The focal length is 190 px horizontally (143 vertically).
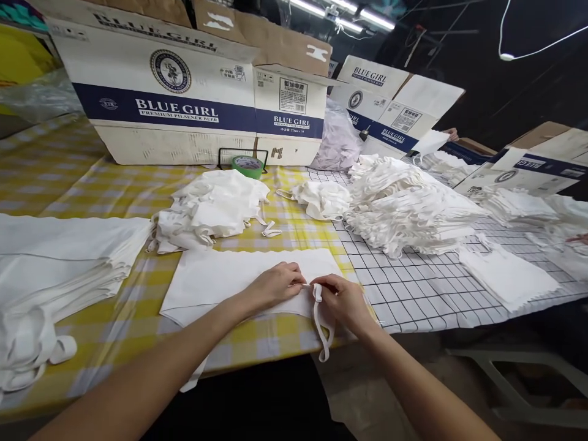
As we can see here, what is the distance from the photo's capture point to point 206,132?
51.1 cm

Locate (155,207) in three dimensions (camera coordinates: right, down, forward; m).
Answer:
(-0.304, -0.037, 0.443)

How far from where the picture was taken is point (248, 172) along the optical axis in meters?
0.615

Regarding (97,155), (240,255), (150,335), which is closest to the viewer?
(150,335)

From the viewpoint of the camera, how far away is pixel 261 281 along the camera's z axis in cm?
30.7

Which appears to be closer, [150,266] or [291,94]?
[150,266]

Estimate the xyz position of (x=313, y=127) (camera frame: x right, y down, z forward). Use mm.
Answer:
(69, -424, 648)

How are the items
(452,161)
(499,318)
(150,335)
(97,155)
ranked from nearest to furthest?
(150,335)
(499,318)
(97,155)
(452,161)

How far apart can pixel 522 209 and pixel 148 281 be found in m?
1.362

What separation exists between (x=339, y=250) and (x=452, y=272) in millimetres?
346

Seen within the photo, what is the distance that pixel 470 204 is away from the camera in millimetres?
441

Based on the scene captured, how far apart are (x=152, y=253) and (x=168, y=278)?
6.8 centimetres

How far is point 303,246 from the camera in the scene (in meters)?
0.455

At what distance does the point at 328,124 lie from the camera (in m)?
0.686

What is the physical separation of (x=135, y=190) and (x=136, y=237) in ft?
0.729

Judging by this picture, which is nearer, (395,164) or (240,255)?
(240,255)

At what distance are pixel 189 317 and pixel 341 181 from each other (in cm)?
71.9

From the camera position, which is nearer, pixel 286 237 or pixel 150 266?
pixel 150 266

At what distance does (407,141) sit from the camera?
878mm

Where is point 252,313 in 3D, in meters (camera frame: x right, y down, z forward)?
(-0.057, 0.175, 0.281)

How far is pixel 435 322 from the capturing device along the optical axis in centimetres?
38.9

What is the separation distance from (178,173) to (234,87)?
0.336 metres

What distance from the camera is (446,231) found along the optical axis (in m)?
0.445
